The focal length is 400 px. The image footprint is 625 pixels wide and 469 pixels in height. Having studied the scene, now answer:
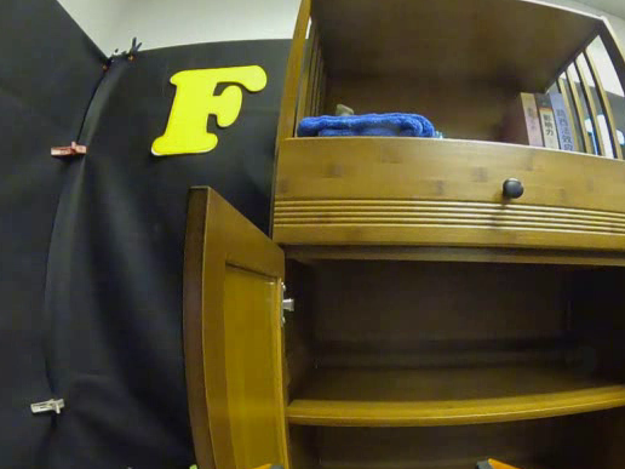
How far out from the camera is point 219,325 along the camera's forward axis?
209 millimetres

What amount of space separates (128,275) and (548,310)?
0.982m

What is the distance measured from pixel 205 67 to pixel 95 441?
3.941ft

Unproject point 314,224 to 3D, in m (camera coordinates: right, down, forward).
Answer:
(0.002, -0.013, 0.441)

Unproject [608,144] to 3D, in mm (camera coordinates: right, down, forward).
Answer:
(546, -224, 565)

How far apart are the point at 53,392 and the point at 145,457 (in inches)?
12.25

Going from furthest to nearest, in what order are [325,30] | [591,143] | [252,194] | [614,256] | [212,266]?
[252,194] > [325,30] > [591,143] > [614,256] > [212,266]

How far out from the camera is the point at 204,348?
0.587 ft

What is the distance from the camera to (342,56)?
793mm

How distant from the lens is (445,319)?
2.412 feet

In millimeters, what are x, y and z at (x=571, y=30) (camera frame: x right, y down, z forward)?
(482, -504, 555)

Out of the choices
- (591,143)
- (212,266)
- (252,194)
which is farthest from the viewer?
(252,194)

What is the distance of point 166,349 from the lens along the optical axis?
0.856 metres

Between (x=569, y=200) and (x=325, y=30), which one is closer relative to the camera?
(x=569, y=200)

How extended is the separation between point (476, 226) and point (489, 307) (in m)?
0.401

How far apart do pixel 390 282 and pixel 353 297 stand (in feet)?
0.274

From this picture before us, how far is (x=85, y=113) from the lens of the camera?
0.954 m

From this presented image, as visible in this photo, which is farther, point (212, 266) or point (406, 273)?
point (406, 273)

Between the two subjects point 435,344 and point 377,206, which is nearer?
point 377,206

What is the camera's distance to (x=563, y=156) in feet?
1.388

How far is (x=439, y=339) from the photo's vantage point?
2.388ft

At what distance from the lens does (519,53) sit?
686 millimetres

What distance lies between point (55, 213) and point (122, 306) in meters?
0.330
